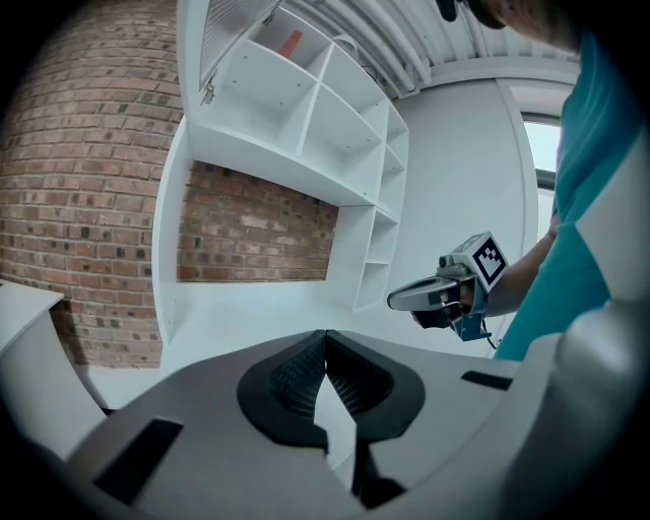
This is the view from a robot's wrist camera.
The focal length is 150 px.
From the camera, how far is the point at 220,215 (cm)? Looks like 52.7 cm.
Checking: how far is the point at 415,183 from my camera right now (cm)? Somewhere near 104.9 cm.
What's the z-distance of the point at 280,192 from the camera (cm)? Approximately 66.3 cm.
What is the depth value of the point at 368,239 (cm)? The camera is 67.2 cm from the point at 368,239.
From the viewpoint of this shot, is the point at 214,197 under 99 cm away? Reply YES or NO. YES
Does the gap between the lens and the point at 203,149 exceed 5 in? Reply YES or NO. YES
